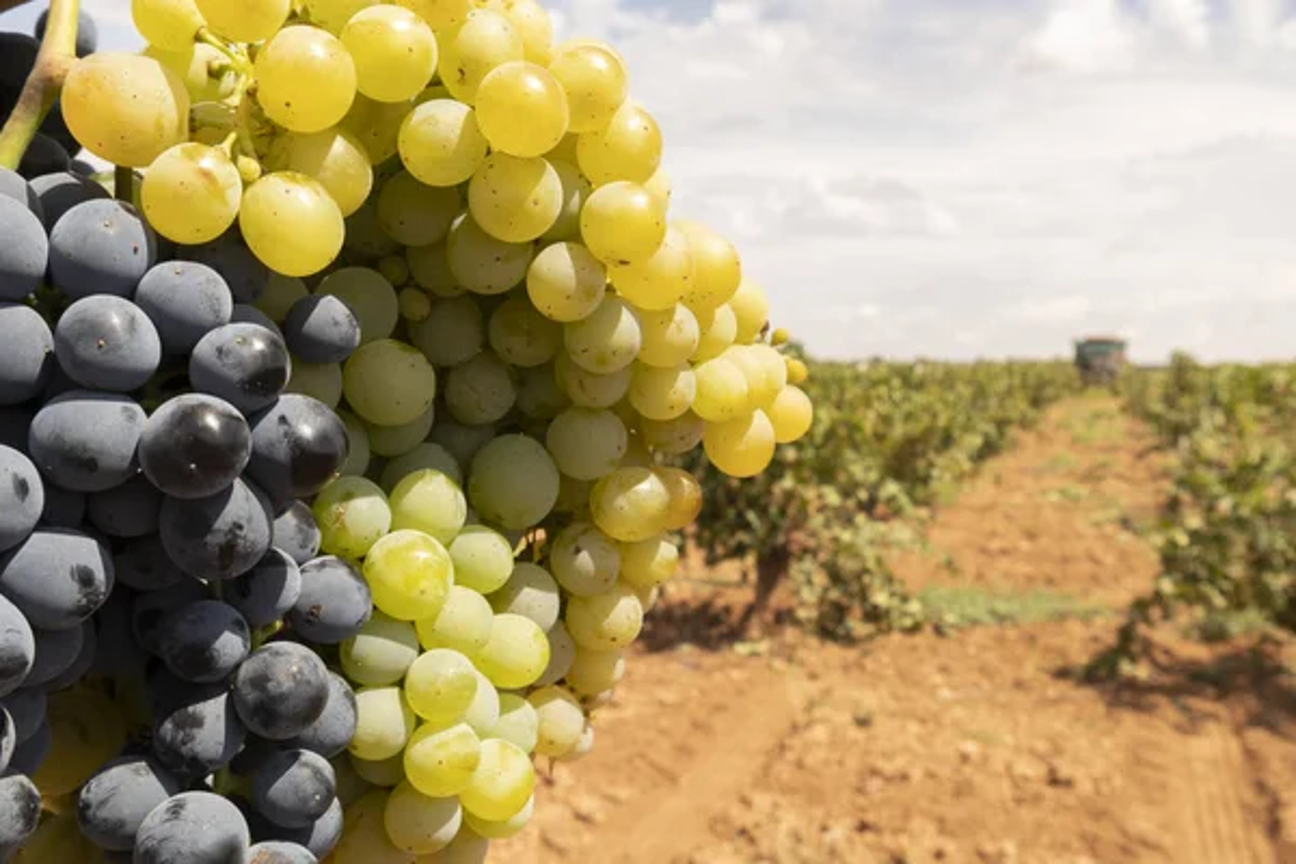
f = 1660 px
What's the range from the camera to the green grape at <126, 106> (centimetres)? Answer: 23.9 cm
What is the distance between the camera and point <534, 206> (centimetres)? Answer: 25.6 cm
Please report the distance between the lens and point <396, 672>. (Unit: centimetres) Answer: 25.6 cm
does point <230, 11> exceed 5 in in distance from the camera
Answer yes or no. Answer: yes
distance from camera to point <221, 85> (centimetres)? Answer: 24.9 cm
